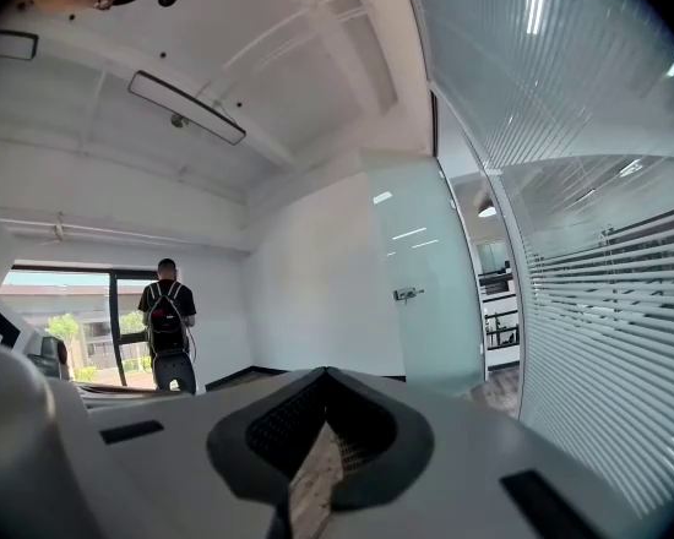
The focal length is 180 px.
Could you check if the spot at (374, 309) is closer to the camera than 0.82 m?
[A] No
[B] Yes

A

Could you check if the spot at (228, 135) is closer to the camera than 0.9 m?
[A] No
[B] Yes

A

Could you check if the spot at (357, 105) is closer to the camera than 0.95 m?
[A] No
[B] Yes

A

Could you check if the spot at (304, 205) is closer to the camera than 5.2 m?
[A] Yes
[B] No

A

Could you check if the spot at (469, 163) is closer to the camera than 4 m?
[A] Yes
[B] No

A

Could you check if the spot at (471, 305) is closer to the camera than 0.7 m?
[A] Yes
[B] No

B

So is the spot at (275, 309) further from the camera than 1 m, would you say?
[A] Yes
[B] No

A

